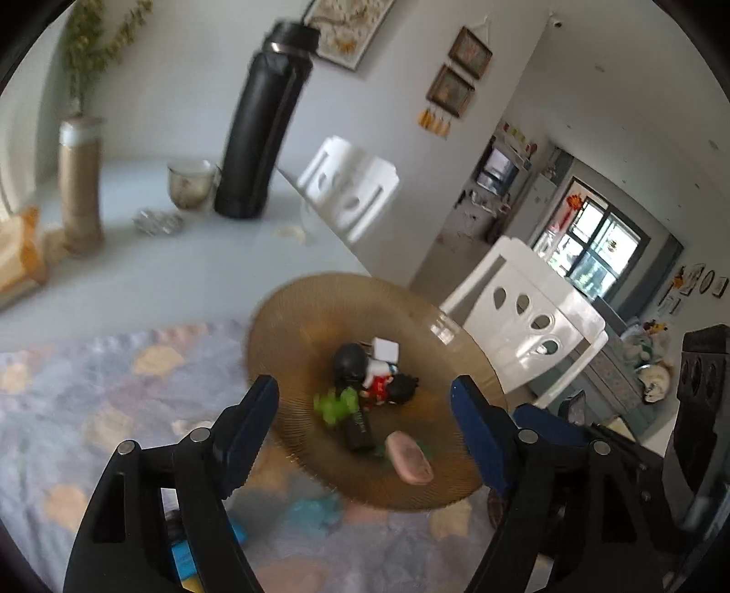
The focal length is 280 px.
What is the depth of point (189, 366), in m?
0.232
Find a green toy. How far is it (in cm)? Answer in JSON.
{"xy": [336, 408], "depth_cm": 24.4}
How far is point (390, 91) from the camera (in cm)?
85.5
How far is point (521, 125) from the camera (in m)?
3.078
